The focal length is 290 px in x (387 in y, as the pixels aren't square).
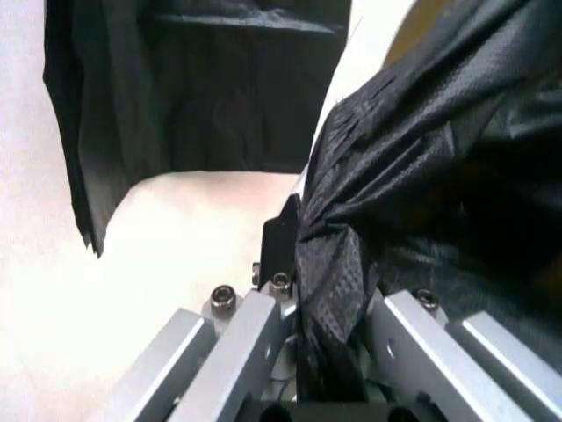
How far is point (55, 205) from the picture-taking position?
0.264 metres

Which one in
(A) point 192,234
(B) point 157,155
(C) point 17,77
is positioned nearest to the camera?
(C) point 17,77

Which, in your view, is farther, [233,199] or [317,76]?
[233,199]

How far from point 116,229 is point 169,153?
3.39 inches

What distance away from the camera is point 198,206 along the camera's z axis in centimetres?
34.8

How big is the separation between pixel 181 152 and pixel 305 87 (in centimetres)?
14.1

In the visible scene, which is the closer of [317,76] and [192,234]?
[317,76]

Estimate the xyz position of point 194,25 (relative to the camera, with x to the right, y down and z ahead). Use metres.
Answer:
(-0.075, -0.124, 0.251)

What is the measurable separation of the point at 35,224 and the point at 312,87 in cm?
28.0

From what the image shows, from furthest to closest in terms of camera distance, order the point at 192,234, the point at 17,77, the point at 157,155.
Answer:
the point at 192,234, the point at 157,155, the point at 17,77

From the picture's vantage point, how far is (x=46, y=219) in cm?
26.6

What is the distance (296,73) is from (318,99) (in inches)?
1.18

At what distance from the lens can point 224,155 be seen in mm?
322

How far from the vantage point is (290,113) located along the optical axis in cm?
29.3

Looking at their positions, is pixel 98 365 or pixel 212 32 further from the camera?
pixel 98 365

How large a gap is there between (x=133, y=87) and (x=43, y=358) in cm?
26.4

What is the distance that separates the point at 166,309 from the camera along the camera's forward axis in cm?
38.3

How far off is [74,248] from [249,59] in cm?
23.0

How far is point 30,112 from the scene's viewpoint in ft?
0.752

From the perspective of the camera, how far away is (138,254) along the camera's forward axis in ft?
1.092

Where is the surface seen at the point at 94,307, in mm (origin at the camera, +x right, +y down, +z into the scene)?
(-217, 84, 330)

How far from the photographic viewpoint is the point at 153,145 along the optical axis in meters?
0.287

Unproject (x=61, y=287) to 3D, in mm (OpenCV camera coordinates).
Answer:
(-233, 61, 299)
